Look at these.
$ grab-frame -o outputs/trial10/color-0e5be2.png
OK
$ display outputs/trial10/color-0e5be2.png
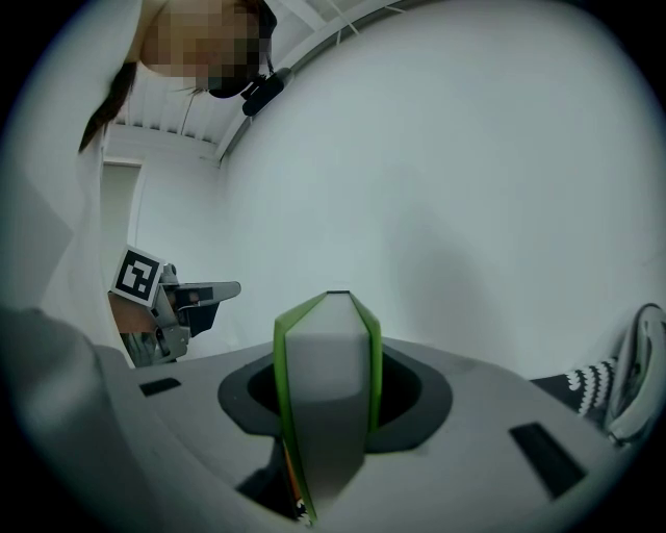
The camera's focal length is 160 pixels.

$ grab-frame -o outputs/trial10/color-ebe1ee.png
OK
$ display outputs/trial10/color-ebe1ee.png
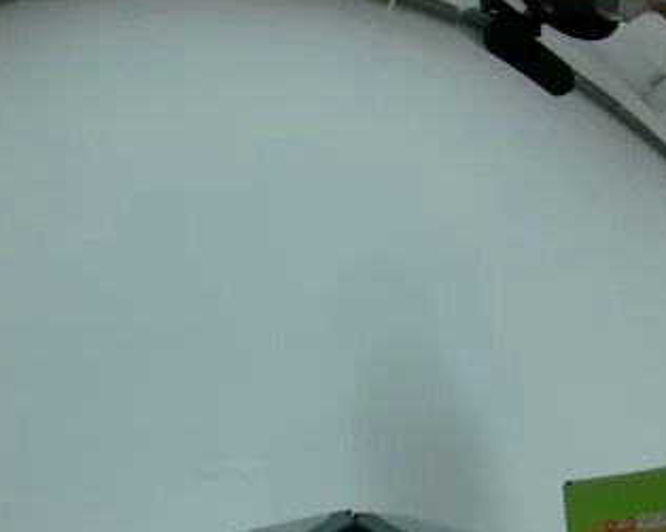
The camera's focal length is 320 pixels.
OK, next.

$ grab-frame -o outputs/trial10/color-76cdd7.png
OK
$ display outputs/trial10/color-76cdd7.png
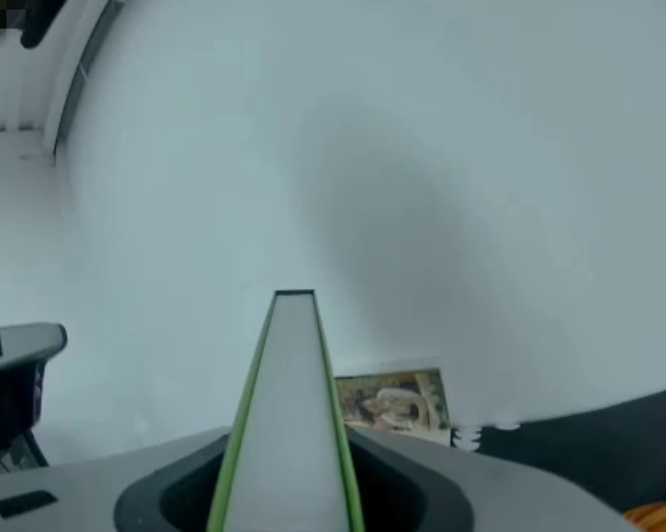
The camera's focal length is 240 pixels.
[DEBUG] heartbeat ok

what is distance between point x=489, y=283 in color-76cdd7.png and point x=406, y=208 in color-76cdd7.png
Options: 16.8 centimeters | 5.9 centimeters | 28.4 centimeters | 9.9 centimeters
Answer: 16.8 centimeters
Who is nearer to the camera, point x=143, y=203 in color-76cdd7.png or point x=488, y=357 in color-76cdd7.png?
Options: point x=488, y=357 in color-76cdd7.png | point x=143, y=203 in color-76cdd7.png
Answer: point x=488, y=357 in color-76cdd7.png
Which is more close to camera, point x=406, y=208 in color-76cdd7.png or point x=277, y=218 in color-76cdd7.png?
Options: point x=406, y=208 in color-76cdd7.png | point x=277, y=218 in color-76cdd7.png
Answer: point x=406, y=208 in color-76cdd7.png
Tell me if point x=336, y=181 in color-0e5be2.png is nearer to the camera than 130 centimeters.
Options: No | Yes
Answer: Yes
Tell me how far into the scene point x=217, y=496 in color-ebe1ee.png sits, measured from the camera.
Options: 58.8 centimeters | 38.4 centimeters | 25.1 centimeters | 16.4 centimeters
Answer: 38.4 centimeters
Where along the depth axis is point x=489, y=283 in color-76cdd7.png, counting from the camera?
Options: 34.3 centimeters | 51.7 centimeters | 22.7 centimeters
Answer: 34.3 centimeters
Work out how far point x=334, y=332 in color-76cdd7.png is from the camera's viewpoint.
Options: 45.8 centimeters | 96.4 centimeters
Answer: 45.8 centimeters
